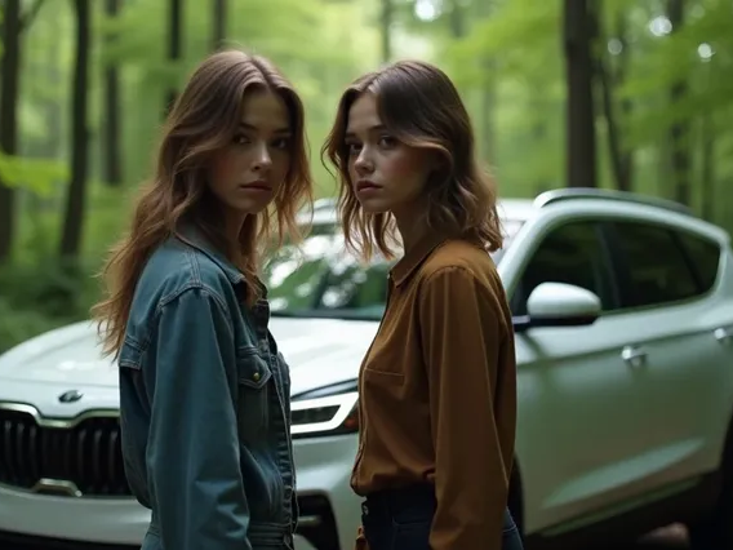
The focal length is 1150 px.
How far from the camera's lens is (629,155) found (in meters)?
22.9

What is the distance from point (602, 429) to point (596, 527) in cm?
45

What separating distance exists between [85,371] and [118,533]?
2.39ft

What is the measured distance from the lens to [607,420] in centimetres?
534

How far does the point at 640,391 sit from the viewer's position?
5619mm

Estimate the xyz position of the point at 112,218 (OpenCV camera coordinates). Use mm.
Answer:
(-5303, -1175, 23867)

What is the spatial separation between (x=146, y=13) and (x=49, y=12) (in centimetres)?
949

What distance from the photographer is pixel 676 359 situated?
5938mm

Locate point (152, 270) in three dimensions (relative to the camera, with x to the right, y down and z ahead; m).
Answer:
(-0.42, -0.01, 2.25)

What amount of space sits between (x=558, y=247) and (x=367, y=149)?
3.03 meters

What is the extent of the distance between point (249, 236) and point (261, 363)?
481 millimetres

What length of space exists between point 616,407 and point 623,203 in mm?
1324

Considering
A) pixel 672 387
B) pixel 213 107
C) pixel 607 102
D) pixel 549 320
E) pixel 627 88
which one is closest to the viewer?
pixel 213 107

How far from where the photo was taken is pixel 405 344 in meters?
2.52

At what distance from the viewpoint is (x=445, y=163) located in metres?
2.61

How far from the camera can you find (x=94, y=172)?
4070 cm

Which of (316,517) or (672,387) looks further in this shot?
(672,387)

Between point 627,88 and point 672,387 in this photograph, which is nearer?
point 672,387

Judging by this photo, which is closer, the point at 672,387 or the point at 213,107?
the point at 213,107

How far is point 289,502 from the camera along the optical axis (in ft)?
7.72

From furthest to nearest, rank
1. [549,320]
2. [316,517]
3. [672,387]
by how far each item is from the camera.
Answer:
1. [672,387]
2. [549,320]
3. [316,517]

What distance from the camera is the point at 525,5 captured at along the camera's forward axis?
59.7ft

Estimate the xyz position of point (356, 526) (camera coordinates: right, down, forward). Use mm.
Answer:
(-34, 879, 4025)
